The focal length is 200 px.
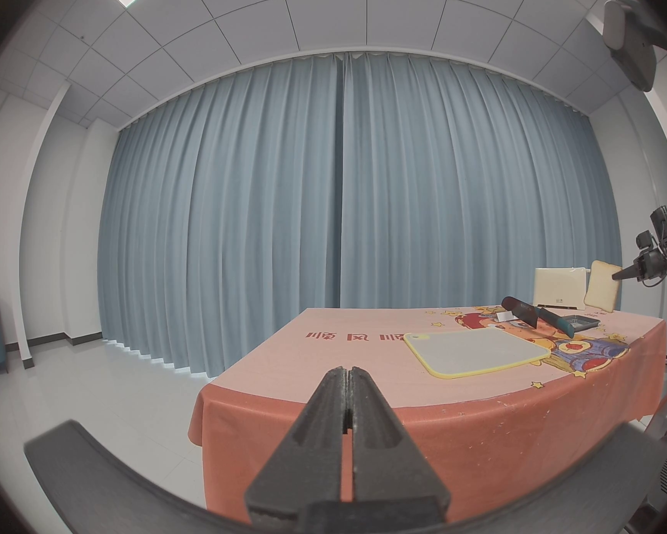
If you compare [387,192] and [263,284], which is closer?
[387,192]

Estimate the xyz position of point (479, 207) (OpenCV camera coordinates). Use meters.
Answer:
(0.997, -0.413, 1.146)

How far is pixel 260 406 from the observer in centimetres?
19.2

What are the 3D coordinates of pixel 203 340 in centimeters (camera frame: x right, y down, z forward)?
(-100.0, 56.3, 133.3)

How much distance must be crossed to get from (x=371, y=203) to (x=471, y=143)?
3.093ft

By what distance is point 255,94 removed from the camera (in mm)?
1361

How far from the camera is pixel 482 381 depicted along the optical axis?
20.6 centimetres

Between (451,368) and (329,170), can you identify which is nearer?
(451,368)

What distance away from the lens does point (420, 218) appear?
1188mm

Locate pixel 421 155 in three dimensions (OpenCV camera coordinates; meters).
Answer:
(0.600, -0.769, 1.195)

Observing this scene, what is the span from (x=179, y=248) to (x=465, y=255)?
6.945 feet

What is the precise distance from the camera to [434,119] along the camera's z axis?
1.188 m

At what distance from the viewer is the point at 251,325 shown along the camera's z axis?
1317 millimetres

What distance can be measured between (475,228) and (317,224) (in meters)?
1.055

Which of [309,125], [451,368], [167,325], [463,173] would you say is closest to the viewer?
[451,368]

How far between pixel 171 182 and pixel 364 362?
6.839 ft

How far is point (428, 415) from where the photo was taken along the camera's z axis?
0.165 m

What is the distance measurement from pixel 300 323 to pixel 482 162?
62.69 inches

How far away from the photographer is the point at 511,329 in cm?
37.9

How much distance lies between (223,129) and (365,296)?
5.874ft

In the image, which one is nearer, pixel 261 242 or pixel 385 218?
pixel 385 218

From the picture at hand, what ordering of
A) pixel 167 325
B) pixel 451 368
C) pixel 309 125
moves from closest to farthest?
pixel 451 368, pixel 309 125, pixel 167 325

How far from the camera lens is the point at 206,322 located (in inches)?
53.09
